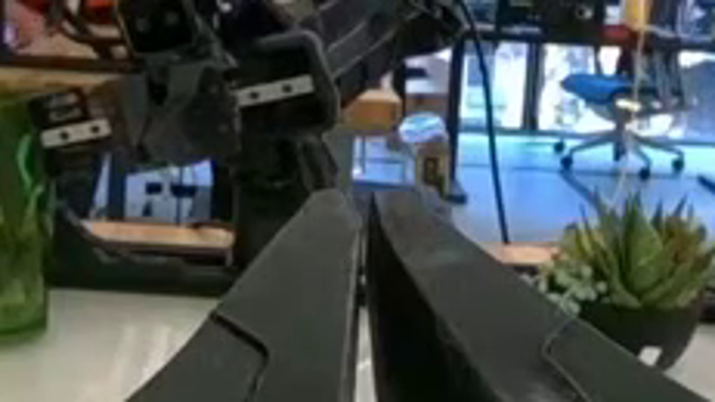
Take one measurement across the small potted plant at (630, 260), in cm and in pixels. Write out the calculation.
Real size ≈ 9.3 cm
Edge pixels: (574, 224), (701, 306)
Apparent size = √((701 - 574)² + (306 - 224)²) = 151 px
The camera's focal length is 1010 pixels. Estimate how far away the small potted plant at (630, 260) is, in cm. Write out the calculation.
Depth = focal length × real size / apparent size = 1010 × 9.3 / 151 = 62.2 cm
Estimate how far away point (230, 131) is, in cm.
58.4
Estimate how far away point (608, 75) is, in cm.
463.3
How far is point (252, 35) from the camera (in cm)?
65.9
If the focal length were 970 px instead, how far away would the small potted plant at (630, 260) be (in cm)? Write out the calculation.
Depth = focal length × real size / apparent size = 970 × 9.3 / 151 = 59.7 cm
